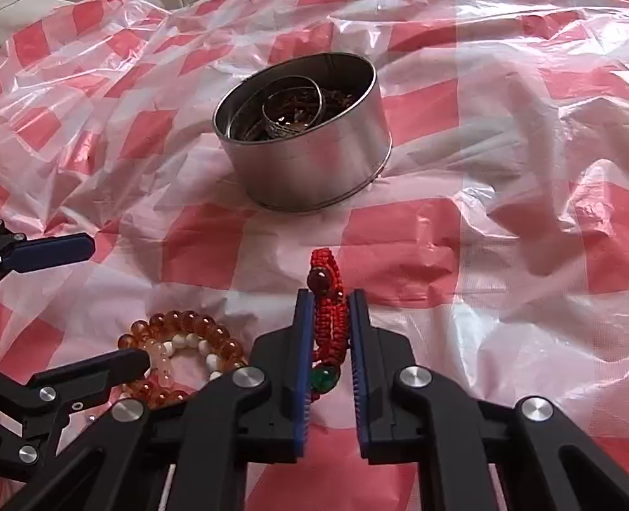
In this picture, how far from the camera is the spot at (603, 174)? I need it in cm.
14.0 cm
Estimate how far from the lens the spot at (468, 451) is. I need it in cm.
6.0 cm
From the camera, how far is the spot at (296, 204)? I need it in cm.
21.2 cm
How far is the spot at (608, 266) from me, looking through this camera? I need it in cm.
11.9 cm
